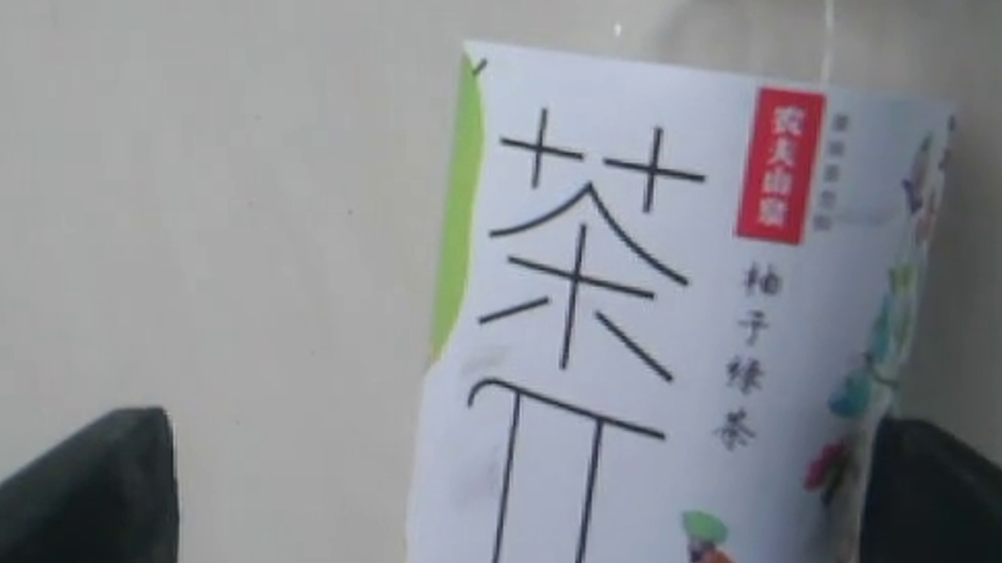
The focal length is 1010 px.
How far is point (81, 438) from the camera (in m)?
0.105
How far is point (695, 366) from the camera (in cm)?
11.4
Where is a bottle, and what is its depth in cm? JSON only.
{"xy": [706, 126], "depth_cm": 11.1}
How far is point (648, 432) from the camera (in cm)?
11.7
